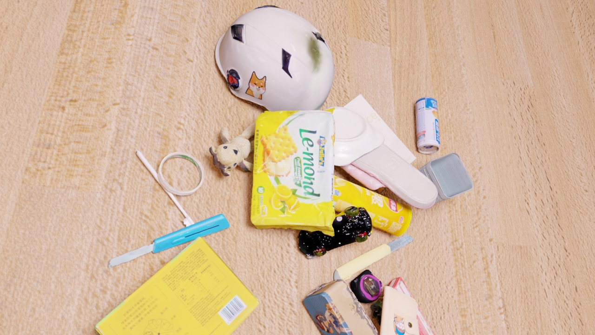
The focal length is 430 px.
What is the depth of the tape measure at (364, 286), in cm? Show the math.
Endpoints: (357, 276), (376, 299)
True span ≈ 6.1 cm
Span in the image = √((376 − 357)² + (299 − 276)²) = 30 px
Distance = focal length × true span ÷ span in the image = 430 × 6.1 ÷ 30 = 87.4 cm
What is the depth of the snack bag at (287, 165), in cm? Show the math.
Endpoints: (293, 111), (293, 229)
True span ≈ 22.6 cm
Span in the image = 229 − 111 = 118 px
Distance = focal length × true span ÷ span in the image = 430 × 22.6 ÷ 118 = 82.4 cm
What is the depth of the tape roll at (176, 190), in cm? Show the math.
Endpoints: (157, 173), (203, 173)
True span ≈ 8.7 cm
Span in the image = 203 − 157 = 46 px
Distance = focal length × true span ÷ span in the image = 430 × 8.7 ÷ 46 = 81.3 cm
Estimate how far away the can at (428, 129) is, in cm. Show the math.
Endpoints: (425, 97), (428, 153)
True span ≈ 13.9 cm
Span in the image = √((428 − 425)² + (153 − 97)²) = 56 px
Distance = focal length × true span ÷ span in the image = 430 × 13.9 ÷ 56 = 106.7 cm
